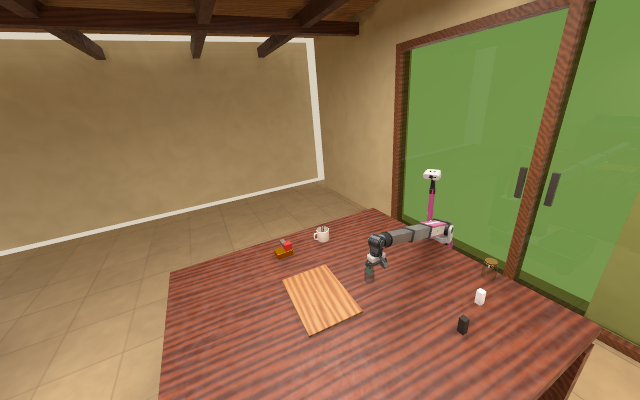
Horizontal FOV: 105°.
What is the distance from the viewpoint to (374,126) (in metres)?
4.000

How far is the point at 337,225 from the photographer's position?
242.2 cm

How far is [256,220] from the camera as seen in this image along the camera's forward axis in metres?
4.695

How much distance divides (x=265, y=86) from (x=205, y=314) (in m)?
5.226

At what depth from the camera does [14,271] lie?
3.749 metres

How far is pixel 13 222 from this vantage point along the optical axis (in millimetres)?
4356

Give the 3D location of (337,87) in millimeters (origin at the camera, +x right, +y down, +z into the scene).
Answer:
(331, -2129, 4667)

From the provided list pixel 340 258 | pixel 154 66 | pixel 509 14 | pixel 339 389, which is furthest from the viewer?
pixel 154 66

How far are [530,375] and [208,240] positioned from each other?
163.22 inches

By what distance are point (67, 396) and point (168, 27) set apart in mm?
3617

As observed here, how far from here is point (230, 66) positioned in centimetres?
513.6

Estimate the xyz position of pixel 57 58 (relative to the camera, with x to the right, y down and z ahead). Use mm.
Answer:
(-4262, -2297, 4004)

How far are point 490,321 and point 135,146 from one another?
19.549ft

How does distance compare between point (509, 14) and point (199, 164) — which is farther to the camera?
point (199, 164)

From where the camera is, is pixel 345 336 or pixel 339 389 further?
pixel 345 336

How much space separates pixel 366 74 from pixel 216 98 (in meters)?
3.203

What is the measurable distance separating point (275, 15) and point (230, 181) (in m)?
3.532

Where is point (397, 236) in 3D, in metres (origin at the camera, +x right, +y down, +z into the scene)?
(0.459, 0.216, 1.462)

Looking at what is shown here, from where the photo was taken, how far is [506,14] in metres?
2.071

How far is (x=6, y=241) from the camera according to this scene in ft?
14.402

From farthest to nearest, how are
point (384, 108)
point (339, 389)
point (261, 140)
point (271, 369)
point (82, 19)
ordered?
1. point (261, 140)
2. point (384, 108)
3. point (82, 19)
4. point (271, 369)
5. point (339, 389)

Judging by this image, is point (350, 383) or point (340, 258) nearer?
point (350, 383)

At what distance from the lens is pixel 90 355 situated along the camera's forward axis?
2.312m
